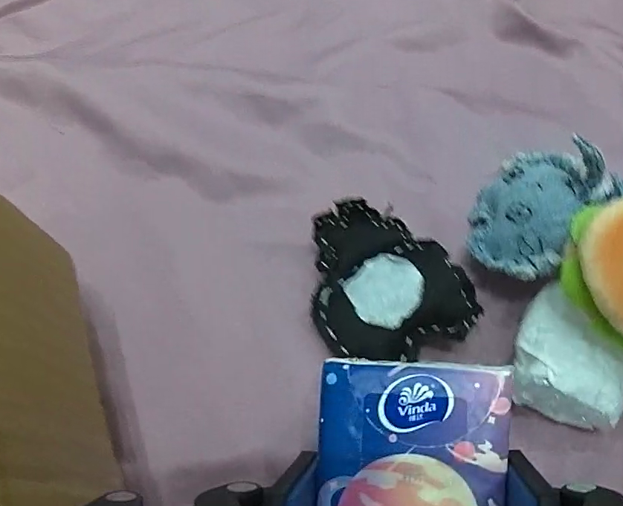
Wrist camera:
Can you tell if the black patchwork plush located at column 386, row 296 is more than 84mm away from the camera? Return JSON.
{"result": true}
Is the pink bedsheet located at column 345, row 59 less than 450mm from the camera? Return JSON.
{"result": true}
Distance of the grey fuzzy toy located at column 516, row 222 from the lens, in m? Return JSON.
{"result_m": 0.20}
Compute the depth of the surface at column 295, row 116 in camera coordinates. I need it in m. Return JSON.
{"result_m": 0.25}
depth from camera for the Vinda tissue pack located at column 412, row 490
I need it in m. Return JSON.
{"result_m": 0.12}
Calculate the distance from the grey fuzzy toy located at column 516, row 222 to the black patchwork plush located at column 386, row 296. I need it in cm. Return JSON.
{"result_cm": 6}
